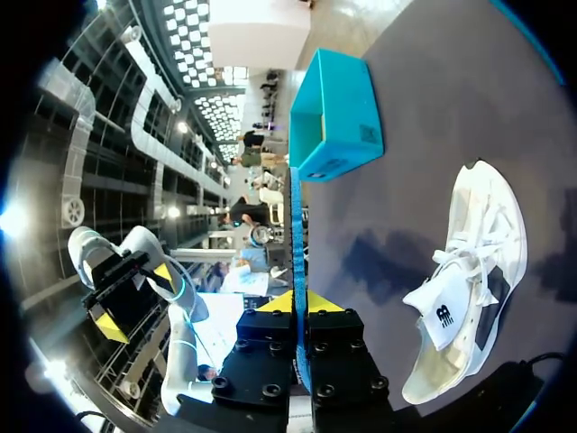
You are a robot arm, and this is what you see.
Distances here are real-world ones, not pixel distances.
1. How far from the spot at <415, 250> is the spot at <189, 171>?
769.7 centimeters
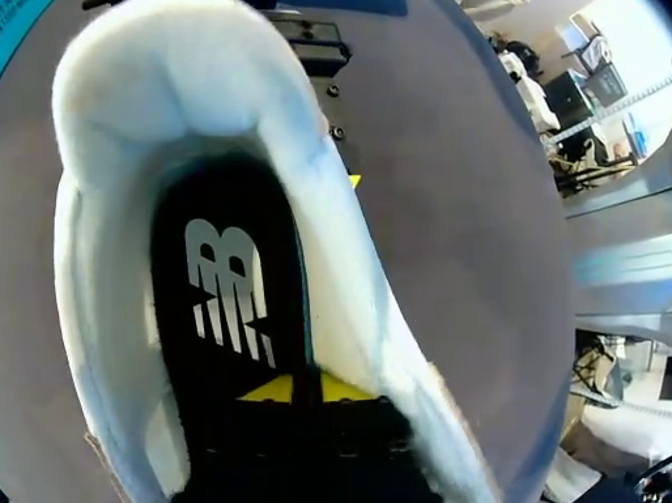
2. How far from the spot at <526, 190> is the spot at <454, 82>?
12.4 centimeters
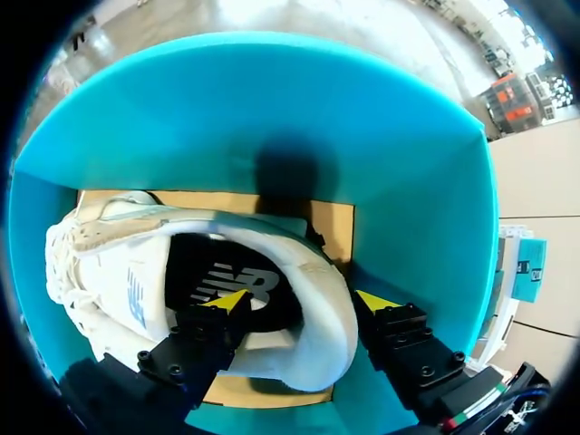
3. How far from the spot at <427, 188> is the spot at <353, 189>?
5.7 centimeters
